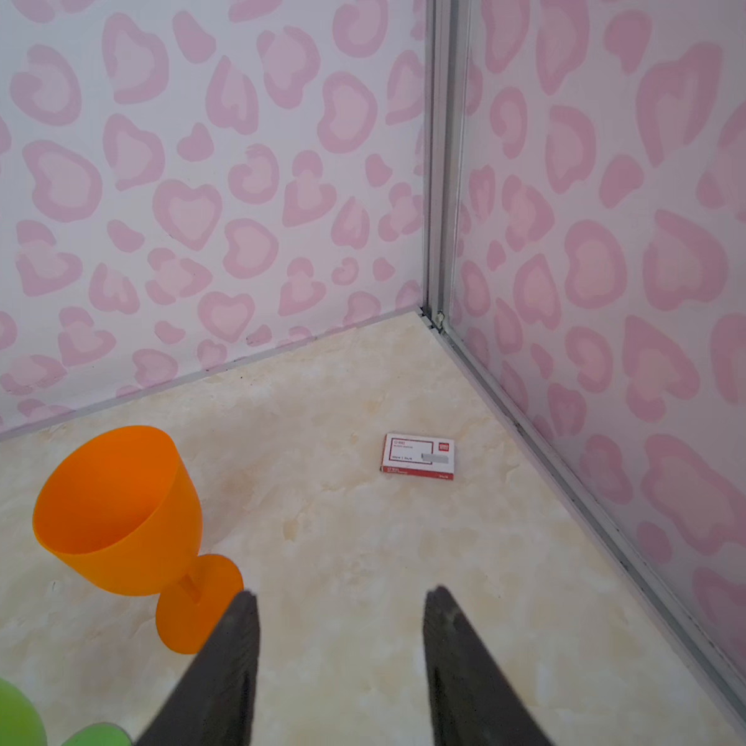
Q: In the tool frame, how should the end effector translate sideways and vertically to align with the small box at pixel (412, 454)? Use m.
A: Shift 0.080 metres right and 0.167 metres down.
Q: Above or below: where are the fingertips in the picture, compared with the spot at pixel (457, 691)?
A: The fingertips appear above the spot at pixel (457, 691) in the picture.
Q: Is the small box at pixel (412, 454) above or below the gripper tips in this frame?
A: The small box at pixel (412, 454) appears above the gripper tips in the frame.
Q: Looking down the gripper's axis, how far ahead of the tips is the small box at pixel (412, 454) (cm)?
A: It's 27.7 centimetres.
